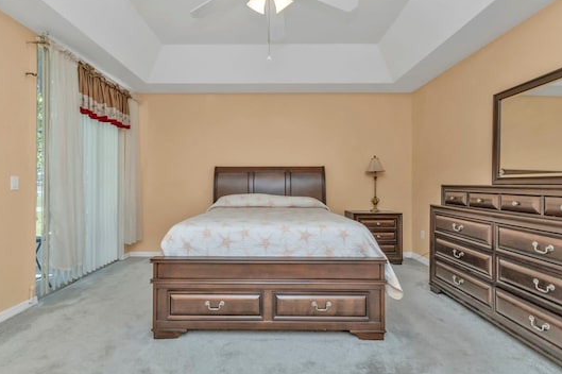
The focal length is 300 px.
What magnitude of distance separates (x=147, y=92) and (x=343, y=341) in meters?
4.30

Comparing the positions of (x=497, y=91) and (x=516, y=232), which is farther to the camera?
(x=497, y=91)

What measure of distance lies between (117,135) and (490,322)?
4.67 meters

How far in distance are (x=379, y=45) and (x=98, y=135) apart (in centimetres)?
387

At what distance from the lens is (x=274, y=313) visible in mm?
2161

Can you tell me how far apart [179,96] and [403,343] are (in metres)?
4.27

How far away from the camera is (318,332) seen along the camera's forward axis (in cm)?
225

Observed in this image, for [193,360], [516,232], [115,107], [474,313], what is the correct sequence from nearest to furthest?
[193,360], [516,232], [474,313], [115,107]

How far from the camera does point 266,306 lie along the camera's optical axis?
7.09ft

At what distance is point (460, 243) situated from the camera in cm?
278

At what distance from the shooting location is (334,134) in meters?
4.72

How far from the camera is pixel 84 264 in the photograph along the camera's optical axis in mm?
3401

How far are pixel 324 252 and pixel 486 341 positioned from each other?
1.28 m

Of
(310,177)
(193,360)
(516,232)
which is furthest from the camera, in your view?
(310,177)

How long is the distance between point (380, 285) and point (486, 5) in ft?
7.54

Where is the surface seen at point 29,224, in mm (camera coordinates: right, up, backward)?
(-2307, -345, -2642)

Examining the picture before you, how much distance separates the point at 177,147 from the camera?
4609mm

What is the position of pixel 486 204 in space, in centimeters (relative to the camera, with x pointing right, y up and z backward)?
(172, -15, -262)

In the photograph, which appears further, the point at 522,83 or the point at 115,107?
the point at 115,107

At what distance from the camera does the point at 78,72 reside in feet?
10.2

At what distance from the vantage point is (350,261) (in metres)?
2.18

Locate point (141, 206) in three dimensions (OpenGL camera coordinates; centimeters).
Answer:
(-215, -30, -453)

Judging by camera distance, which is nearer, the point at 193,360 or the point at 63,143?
the point at 193,360
